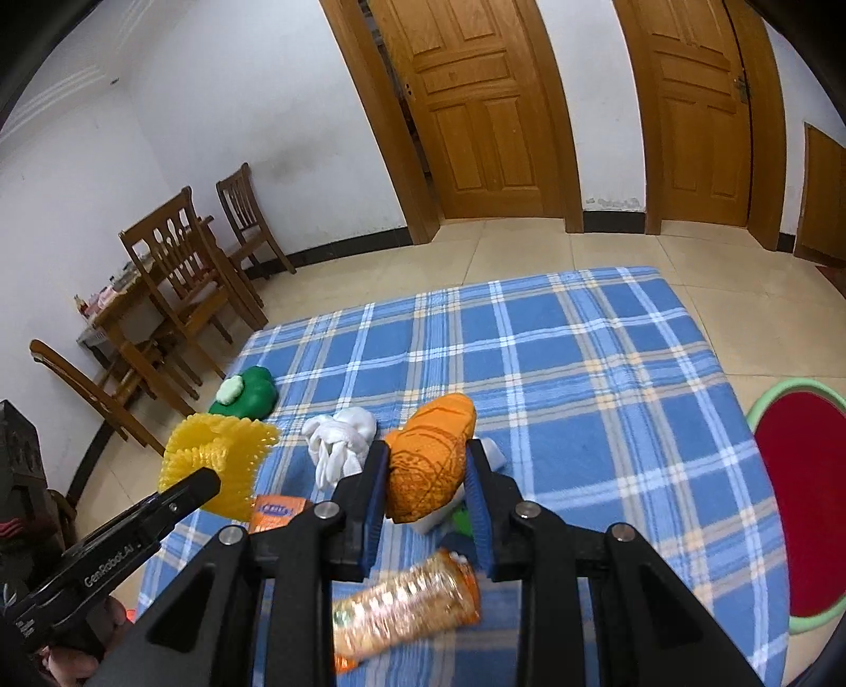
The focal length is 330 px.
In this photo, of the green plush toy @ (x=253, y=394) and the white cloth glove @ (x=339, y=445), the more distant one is the green plush toy.
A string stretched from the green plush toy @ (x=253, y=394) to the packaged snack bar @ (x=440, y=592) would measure 0.264 m.
